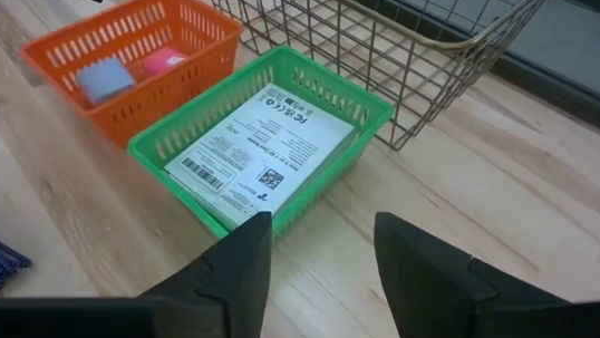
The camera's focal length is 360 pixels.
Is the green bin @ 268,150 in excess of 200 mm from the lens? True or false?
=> true
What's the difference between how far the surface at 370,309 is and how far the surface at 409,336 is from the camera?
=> 148 mm
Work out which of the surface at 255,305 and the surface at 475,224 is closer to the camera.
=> the surface at 255,305
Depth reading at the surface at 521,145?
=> 323 mm
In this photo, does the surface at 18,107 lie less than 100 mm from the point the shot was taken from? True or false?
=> false
